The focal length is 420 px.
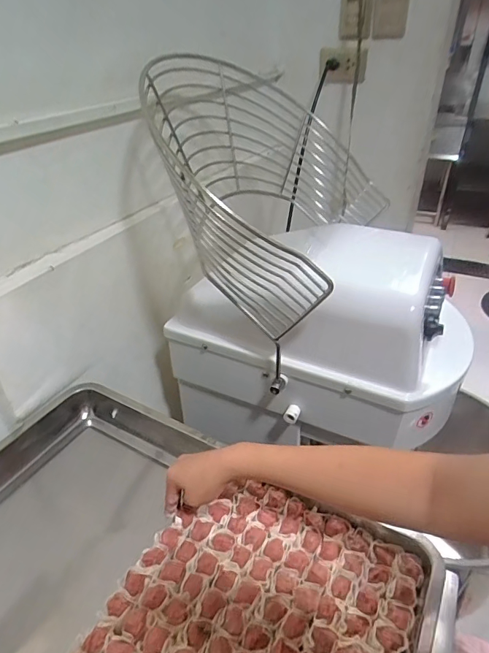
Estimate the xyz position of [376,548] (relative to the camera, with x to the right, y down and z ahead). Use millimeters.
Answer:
(154, 257, 492)

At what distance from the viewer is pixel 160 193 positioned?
84.2 centimetres

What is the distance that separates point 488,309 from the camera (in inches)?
82.83

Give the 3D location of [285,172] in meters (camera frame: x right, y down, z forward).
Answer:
(0.088, -0.328, 0.906)

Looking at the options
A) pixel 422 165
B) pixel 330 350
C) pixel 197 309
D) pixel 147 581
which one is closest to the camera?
pixel 147 581

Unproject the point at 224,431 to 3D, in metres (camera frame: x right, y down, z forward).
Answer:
(-0.042, 0.220, 0.891)

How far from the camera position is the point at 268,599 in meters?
0.457

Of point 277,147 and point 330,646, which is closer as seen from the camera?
point 330,646

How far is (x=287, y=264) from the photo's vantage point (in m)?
0.574

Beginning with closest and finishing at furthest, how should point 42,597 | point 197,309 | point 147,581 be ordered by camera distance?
point 147,581
point 197,309
point 42,597

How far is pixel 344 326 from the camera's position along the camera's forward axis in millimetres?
651

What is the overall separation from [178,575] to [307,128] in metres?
0.833

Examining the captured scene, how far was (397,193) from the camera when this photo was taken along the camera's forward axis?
1.189m

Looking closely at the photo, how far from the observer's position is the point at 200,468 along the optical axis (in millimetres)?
477

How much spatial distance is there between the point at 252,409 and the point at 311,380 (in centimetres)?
17.9

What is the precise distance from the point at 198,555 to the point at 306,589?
4.99 inches

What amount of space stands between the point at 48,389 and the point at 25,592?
49.6 centimetres

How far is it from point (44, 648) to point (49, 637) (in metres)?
0.020

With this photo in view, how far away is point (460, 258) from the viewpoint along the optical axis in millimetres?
2522

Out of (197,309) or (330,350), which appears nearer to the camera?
(330,350)

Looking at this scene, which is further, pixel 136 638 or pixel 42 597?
pixel 42 597

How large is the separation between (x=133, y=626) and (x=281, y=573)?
0.165m

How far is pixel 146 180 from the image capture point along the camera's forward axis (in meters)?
0.817
